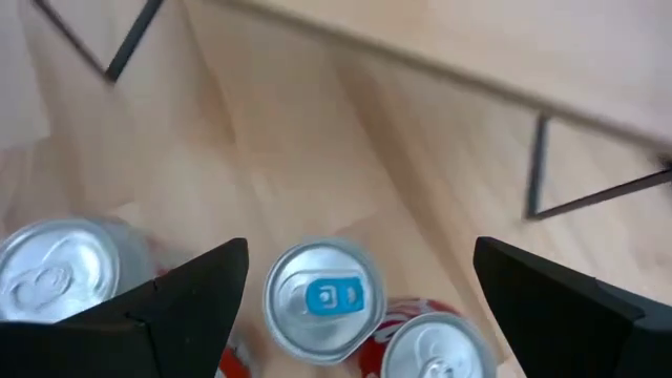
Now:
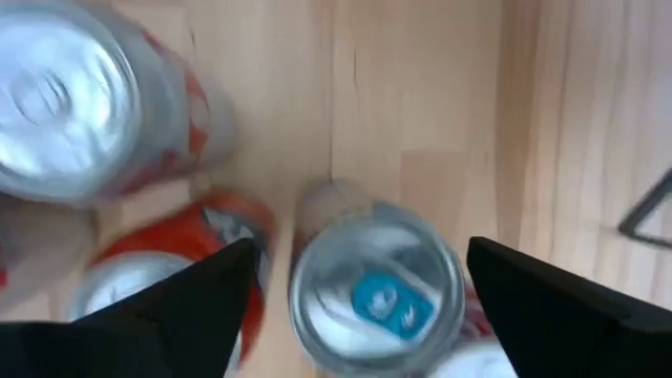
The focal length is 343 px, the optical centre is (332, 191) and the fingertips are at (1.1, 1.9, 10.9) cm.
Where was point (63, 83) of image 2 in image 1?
[68, 264]
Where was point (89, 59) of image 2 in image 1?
[84, 245]
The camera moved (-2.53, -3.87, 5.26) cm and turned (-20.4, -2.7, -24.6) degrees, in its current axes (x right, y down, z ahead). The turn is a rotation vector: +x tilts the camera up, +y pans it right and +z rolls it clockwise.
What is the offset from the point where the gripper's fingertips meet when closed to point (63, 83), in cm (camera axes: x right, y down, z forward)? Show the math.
Match in image 1: (68, 264)
Lens distortion: small
With the camera's turn undone = (68, 264) rotated by (20.4, 2.7, 24.6) degrees = (101, 29)
Shift in y = 29 - 83 = -54 px
Pixels from centre = 29 - 191 = -162 px
Depth = (focal length * move down - pixels from centre * move ahead) / shift = (343 * (-3.87) - (-162) * 5.26) / (-54) = (-1327.41 - (-852.12)) / (-54) = -475.29 / (-54) = 8.8 cm
Right of the camera = (x - centre x) * depth / focal length = (63 - 332) * 8.8 / 343 = -6.9 cm
Down from the camera = (y - centre y) * depth / focal length = (83 - 191) * 8.8 / 343 = -2.8 cm
Offset = (right, down, depth) - fingertips = (-6.9, -2.8, 8.8) - (1.1, 1.9, 10.9) = (-8.0, -4.7, -2.1) cm
If I closed now, would that point be between the fingertips? no
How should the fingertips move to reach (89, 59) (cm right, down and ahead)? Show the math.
Match in image 1: (84, 245)
Lens distortion: small
With the camera's turn undone = (84, 245) rotated by (20.4, 2.7, 24.6) degrees = (120, 16)
Shift in y = 16 - 59 = -43 px
Pixels from centre = 16 - 191 = -175 px
Depth = (focal length * move down - pixels from centre * move ahead) / shift = (343 * (-3.87) - (-175) * 5.26) / (-43) = (-1327.41 - (-920.5)) / (-43) = -406.91 / (-43) = 9.5 cm
Right of the camera ~ -6.9 cm
Down from the camera ~ -3.7 cm
Offset = (right, down, depth) - fingertips = (-6.9, -3.7, 9.5) - (1.1, 1.9, 10.9) = (-8.0, -5.6, -1.4) cm
If I closed now, would that point be between the fingertips? no
